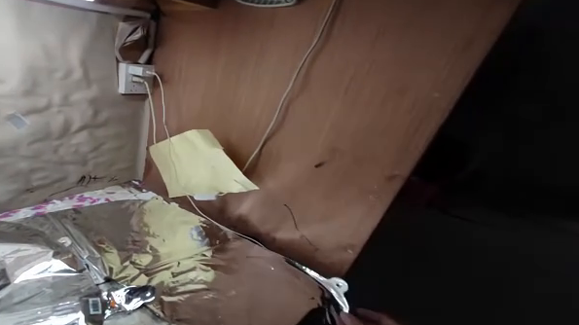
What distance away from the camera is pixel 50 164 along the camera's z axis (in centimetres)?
55.1

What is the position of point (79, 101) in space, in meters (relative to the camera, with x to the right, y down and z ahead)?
(-0.428, -0.173, 0.537)

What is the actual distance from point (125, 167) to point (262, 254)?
1.516ft

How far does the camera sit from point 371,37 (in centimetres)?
47.7

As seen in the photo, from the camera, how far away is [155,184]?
0.774 m

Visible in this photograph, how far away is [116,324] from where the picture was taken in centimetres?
36.9

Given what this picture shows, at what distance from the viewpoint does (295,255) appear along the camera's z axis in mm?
648

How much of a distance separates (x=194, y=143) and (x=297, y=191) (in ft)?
0.739

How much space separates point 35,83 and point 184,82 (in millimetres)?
303

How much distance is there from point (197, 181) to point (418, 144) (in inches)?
16.61

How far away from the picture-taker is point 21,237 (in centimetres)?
45.0

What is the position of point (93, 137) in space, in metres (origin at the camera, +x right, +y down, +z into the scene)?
(-0.448, -0.078, 0.614)

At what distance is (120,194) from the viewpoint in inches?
27.97

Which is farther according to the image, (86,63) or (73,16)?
(86,63)

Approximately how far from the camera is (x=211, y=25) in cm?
57.2

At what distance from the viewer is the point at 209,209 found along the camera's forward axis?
708 millimetres

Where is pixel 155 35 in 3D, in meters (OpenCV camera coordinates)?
(-0.288, -0.380, 0.626)

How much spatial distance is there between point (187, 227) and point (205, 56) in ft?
1.606

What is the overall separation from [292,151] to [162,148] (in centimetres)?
30.6
